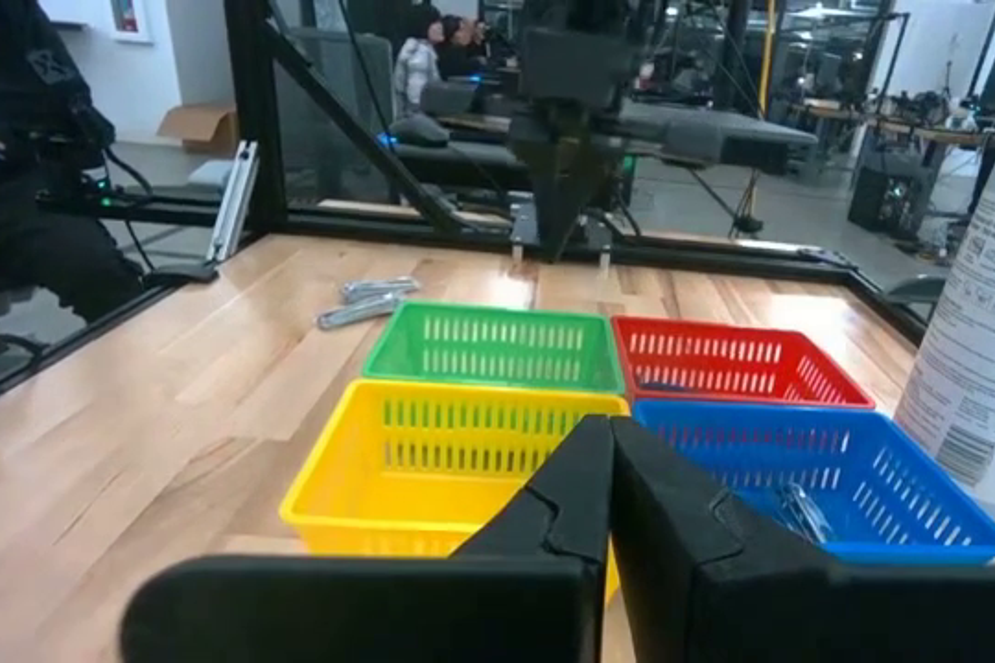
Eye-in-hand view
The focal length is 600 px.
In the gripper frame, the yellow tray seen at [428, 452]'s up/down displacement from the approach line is 5.0 inches down.
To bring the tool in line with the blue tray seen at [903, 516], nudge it right.
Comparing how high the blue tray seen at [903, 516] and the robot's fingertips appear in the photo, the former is lower.
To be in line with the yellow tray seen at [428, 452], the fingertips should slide 3.4 inches left.
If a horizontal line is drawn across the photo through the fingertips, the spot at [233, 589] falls below it.
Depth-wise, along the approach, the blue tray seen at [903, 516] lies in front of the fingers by 6.3 inches.
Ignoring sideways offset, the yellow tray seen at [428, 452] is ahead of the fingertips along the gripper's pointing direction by 7.9 inches.
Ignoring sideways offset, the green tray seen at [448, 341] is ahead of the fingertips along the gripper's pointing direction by 12.4 inches.
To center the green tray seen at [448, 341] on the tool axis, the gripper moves 3.7 inches left and 4.0 inches down.
